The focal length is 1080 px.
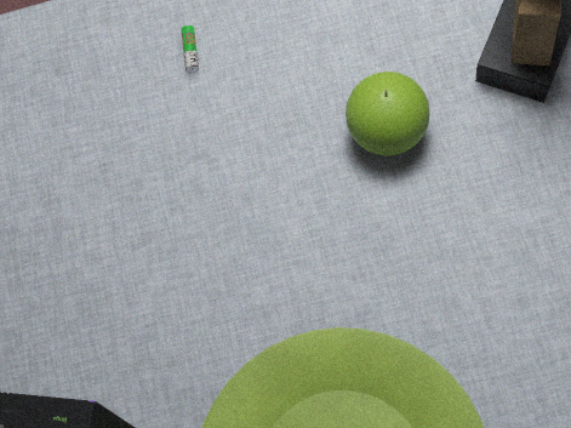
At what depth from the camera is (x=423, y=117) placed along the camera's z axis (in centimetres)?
102.3

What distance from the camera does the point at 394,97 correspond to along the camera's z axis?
3.316 ft

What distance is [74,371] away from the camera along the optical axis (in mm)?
1032

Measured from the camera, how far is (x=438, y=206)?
104.7cm

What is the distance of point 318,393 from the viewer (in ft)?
3.256

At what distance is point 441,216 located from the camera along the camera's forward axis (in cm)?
104.3

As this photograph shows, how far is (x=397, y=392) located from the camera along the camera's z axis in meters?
0.980

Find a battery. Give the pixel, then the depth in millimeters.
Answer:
(189, 49), 1126 millimeters

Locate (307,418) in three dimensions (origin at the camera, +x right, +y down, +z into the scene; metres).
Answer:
(0.020, 0.188, 0.986)

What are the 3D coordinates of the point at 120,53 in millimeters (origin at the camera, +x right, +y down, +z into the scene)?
(-176, -171, 1150)

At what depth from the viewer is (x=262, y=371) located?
3.270ft
